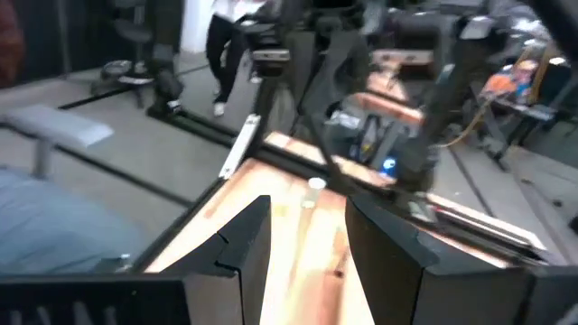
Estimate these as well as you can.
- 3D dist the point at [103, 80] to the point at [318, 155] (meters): 2.58
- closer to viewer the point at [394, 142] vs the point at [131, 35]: point at [394, 142]
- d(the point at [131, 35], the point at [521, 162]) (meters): 5.13
